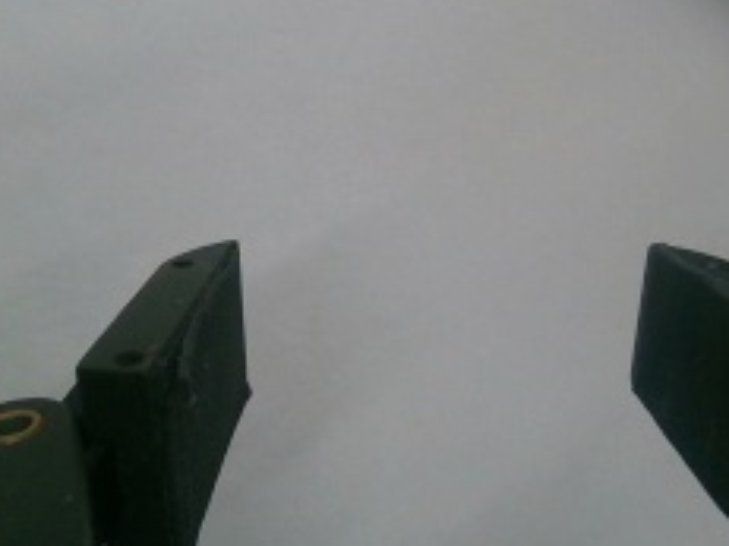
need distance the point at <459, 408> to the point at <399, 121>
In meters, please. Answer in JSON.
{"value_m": 0.091}

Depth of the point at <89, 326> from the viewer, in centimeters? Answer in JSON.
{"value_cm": 15.1}

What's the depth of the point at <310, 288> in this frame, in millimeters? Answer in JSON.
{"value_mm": 175}

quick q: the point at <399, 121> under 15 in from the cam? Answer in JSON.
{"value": true}

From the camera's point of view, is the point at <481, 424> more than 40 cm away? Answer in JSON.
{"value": false}

